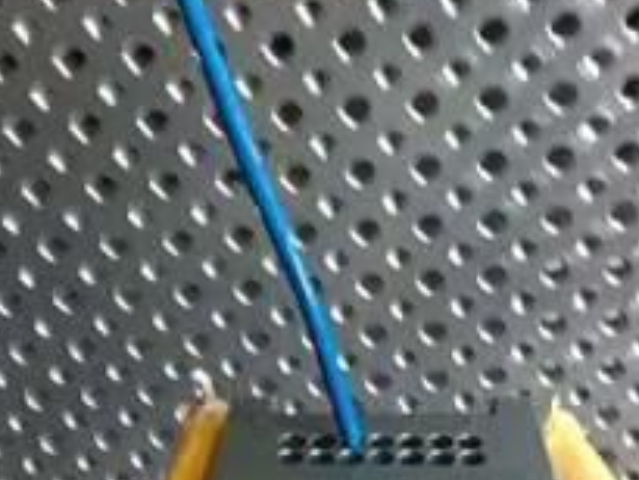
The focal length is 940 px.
Pixel 88,437 vs pixel 20,135: is the first one farther from the camera?
1. Yes 2. No

1.

Pixel 76,360 vs pixel 278,88: is the first one farther from the camera?
1. No 2. Yes

2.

Judge whether pixel 441,113 lies more than 7 inches away from the camera.
1. Yes 2. No

1.

how far away is pixel 176,26 from pixel 571,169
1. 4.9 inches 2. 7.3 inches

1.

depth from camera for pixel 176,26
1. 5.8 inches 2. 3.1 inches 3. 10.7 inches

3.

At what distance from the camera does pixel 571,169 appear?
1. 11.2 inches 2. 23.5 inches

1.

distance from pixel 278,88 to pixel 441,113?
1. 0.4 inches 2. 0.9 inches 3. 1.9 inches

3.

